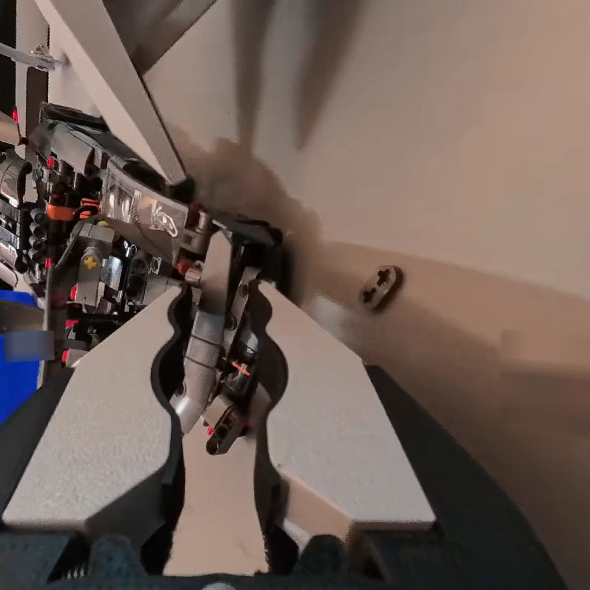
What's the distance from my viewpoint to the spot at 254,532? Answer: About 6.9 in.
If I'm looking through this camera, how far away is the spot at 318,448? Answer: About 2.9 in.
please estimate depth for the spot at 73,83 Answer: About 12.9 in.
